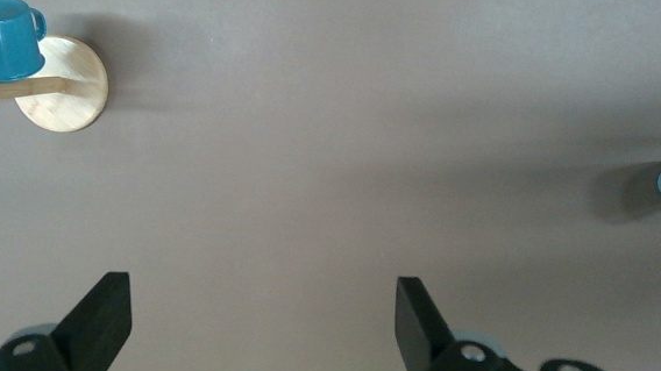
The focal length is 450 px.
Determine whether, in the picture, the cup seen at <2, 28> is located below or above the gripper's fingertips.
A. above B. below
A. above
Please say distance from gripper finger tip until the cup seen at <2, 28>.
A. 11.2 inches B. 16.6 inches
B. 16.6 inches
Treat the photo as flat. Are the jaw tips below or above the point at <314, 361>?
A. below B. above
B. above
